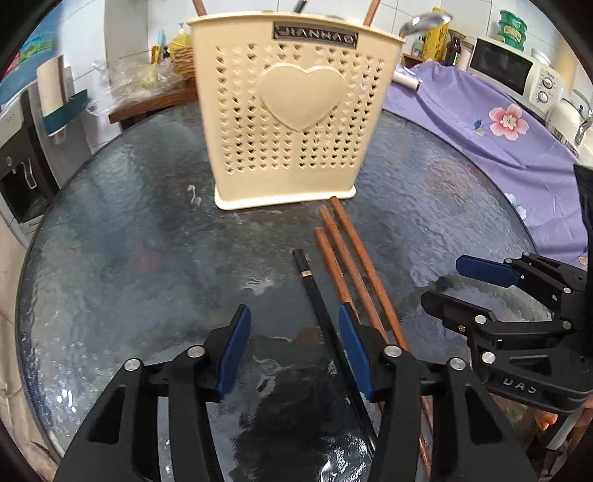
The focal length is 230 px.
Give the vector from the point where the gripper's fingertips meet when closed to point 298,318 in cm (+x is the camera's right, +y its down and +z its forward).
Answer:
(0.1, 0.8, 0.8)

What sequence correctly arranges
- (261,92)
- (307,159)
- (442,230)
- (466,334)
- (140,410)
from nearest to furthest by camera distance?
(140,410)
(466,334)
(261,92)
(307,159)
(442,230)

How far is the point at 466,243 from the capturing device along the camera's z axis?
0.643ft

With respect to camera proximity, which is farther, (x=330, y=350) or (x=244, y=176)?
(x=244, y=176)

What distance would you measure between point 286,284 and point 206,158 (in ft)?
0.623

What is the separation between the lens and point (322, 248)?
0.549ft

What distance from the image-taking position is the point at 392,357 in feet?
0.220

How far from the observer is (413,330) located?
0.449 feet

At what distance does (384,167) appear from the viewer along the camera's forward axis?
264mm

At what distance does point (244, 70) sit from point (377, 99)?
0.311ft

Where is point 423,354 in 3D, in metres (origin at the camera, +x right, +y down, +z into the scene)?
(0.087, 0.072, 0.126)

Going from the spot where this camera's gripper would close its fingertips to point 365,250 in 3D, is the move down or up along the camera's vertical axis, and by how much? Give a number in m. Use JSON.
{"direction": "up", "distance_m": 0.034}

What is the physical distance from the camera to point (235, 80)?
0.345 ft

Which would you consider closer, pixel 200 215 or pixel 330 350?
pixel 330 350

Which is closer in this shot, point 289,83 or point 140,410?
point 140,410

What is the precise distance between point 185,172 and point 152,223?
3.18 inches

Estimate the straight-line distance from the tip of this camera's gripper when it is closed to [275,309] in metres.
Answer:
0.017

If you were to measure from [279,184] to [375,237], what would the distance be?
9.3 cm

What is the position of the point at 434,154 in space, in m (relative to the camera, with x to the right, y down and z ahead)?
(0.246, -0.170, 0.326)

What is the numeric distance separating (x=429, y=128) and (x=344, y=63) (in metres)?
0.680

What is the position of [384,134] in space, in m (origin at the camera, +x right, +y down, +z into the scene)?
(0.155, -0.201, 0.341)

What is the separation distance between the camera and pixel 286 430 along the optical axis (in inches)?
3.76

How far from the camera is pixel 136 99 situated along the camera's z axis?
468 millimetres

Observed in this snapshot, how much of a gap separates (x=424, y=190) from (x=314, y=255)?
181 millimetres

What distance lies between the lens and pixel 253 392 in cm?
10.8

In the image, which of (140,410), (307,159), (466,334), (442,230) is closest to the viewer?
(140,410)

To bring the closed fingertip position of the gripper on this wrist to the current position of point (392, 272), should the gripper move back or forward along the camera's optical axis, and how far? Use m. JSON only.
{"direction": "forward", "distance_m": 0.035}
